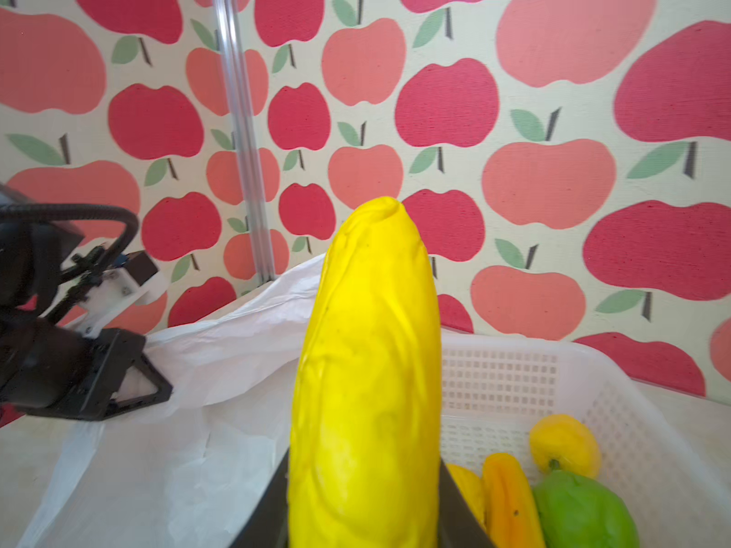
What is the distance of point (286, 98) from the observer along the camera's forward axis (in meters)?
0.698

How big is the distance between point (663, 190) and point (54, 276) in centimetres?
68.3

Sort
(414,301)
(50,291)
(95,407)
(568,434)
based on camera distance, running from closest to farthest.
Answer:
(414,301) → (50,291) → (95,407) → (568,434)

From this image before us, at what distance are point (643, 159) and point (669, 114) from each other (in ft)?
0.185

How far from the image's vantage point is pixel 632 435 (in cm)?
32.7

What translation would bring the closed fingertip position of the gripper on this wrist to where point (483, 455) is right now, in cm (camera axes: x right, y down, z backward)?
(14.8, 16.1, -29.3)

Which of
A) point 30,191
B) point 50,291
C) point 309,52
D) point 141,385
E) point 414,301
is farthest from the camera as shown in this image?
point 309,52

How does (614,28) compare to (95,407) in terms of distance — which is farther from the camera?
(614,28)

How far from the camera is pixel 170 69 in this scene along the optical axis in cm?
60.5

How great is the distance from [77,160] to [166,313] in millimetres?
329

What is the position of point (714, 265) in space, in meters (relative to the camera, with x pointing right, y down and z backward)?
(0.483, -0.012, -0.437)

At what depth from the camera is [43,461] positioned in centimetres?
39.7

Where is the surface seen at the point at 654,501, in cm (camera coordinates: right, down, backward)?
(26.2, 19.4, -29.4)

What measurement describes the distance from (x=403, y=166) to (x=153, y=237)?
54.4 centimetres

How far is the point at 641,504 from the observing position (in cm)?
30.6

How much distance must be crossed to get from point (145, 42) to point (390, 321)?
773 millimetres

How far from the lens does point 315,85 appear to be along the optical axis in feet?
2.139

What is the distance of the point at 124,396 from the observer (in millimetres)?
275

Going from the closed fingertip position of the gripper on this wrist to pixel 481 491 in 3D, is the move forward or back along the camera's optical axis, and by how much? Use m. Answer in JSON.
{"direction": "forward", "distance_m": 0.203}

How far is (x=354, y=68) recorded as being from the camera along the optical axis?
60.0cm

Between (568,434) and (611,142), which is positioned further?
(611,142)

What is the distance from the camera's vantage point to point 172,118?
2.049 feet

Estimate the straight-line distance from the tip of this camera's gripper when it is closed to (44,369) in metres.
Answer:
0.259

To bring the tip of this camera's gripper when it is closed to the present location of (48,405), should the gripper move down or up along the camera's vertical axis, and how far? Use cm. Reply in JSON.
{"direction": "down", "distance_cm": 4.7}

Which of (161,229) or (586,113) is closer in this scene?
(586,113)

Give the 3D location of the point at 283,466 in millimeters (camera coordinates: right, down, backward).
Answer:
(-20, 42, -74)

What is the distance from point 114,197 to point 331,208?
429 millimetres
